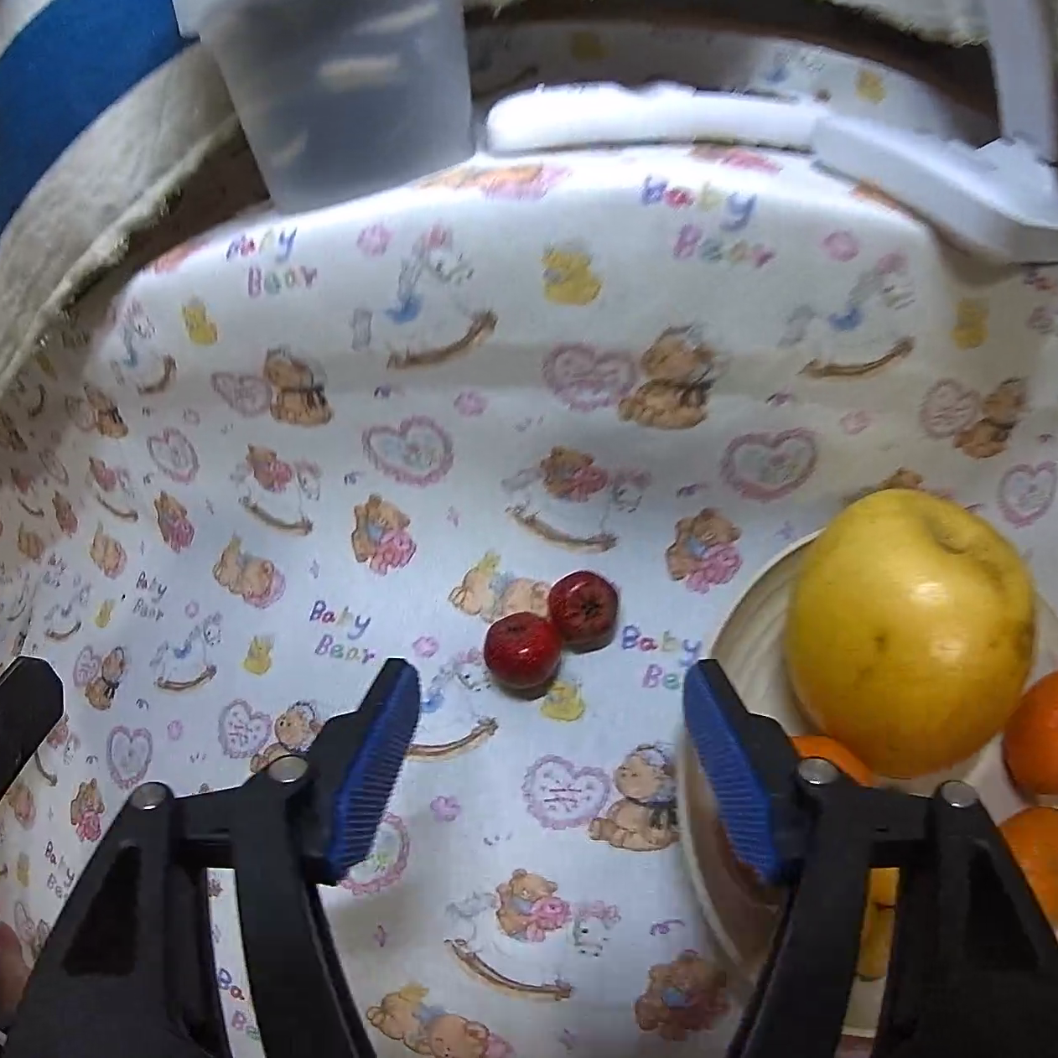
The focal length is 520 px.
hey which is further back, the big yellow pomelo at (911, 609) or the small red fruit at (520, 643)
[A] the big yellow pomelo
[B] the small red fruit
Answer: B
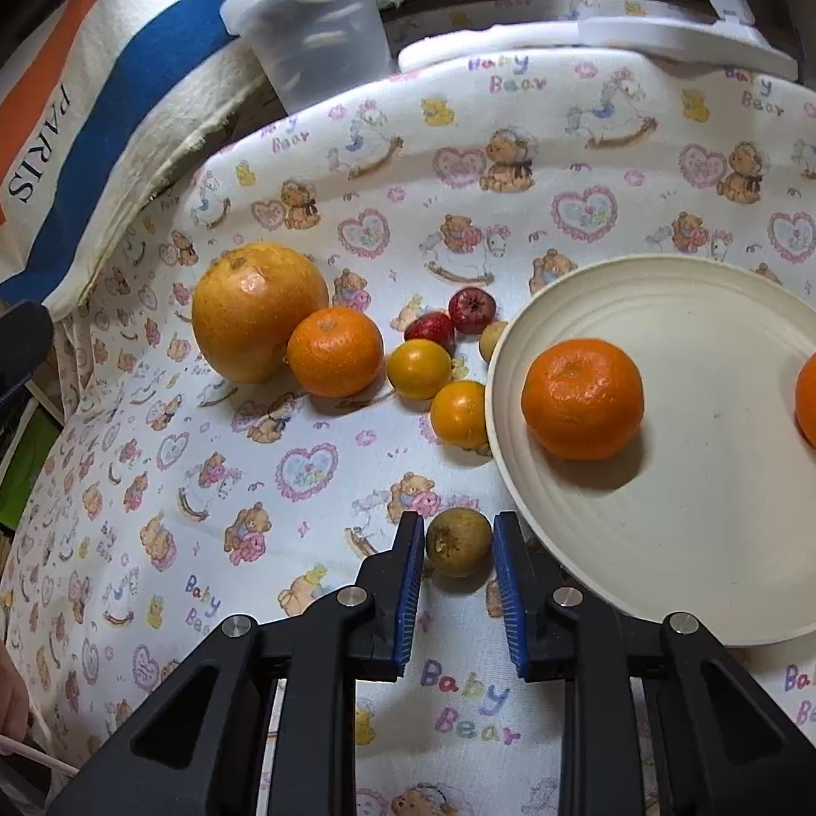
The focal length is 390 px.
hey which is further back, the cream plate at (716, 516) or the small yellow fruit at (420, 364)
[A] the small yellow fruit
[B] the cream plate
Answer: A
